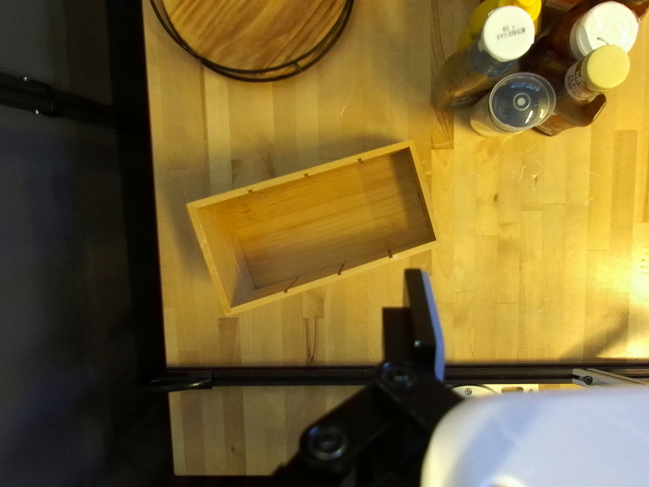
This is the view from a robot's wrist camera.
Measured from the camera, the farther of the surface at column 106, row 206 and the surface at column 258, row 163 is the surface at column 106, row 206.
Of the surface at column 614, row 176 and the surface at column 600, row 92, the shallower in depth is the surface at column 600, row 92.
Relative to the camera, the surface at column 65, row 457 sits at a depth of 0.66 m.
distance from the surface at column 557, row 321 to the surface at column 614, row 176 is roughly 0.20 m
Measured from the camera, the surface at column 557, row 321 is 0.59 m away.
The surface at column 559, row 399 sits 0.07 m from the camera.
